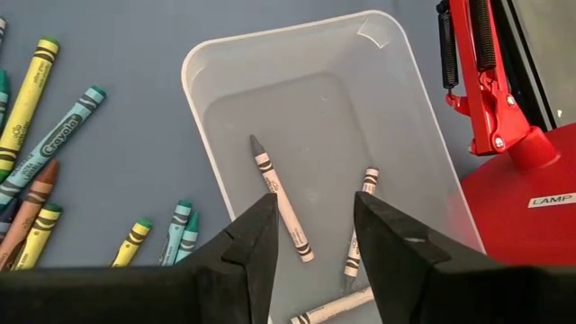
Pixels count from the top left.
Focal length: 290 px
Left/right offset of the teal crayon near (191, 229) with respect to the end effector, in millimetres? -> left: 69
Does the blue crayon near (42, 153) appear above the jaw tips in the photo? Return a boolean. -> True
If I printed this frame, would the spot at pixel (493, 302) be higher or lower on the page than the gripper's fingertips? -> Lower
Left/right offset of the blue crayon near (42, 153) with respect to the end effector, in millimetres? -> left: 148
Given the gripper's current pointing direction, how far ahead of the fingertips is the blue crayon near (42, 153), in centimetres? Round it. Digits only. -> 6
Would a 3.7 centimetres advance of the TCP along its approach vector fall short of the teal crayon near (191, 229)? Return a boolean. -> True
